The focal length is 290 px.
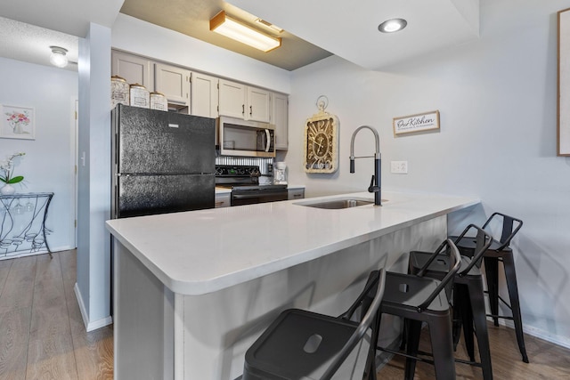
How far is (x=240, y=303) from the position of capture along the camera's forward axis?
90 centimetres

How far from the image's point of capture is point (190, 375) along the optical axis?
2.53 ft

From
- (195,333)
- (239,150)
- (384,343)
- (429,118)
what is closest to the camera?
(195,333)

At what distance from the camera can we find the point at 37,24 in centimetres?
193

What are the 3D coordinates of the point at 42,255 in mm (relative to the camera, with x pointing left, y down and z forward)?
(3017, 819, 3549)

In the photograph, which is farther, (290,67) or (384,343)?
(290,67)

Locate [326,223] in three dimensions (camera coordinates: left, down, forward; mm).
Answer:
(-162, 133, 1119)

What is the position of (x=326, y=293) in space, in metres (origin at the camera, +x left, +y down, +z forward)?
(-0.18, 0.44, 1.22)

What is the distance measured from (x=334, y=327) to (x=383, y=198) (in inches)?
62.4

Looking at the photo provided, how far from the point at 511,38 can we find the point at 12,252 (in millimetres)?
5377

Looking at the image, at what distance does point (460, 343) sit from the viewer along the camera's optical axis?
1871 millimetres

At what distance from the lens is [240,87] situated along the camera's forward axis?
3.29 m

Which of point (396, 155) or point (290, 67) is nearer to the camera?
point (396, 155)

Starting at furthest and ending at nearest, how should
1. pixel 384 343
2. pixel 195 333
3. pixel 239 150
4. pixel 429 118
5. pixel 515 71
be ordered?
pixel 239 150, pixel 429 118, pixel 515 71, pixel 384 343, pixel 195 333

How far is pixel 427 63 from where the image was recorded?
8.00 feet

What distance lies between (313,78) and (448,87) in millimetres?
1587

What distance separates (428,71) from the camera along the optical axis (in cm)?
244

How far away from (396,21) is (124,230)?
6.64 feet

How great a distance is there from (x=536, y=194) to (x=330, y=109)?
2.04 m

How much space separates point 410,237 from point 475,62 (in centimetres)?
149

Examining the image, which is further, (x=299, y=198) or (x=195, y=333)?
(x=299, y=198)

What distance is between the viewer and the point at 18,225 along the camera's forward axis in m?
3.47

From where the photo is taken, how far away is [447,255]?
169cm
